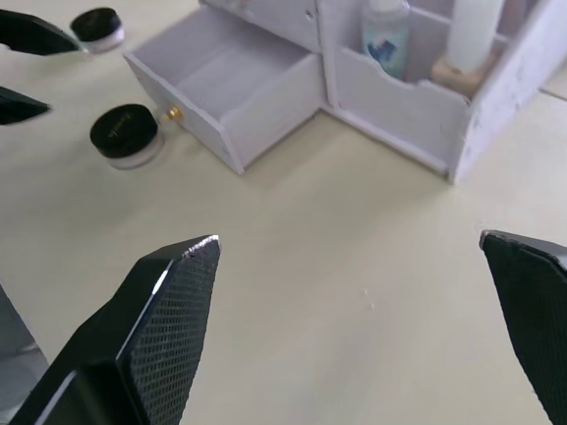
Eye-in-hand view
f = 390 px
Between the bottle at column 387, row 10 and the compact at column 125, row 135, what's closest to the camera? Reply in plain English. Weighing the bottle at column 387, row 10 against the compact at column 125, row 135 for camera distance, the nearer is the bottle.
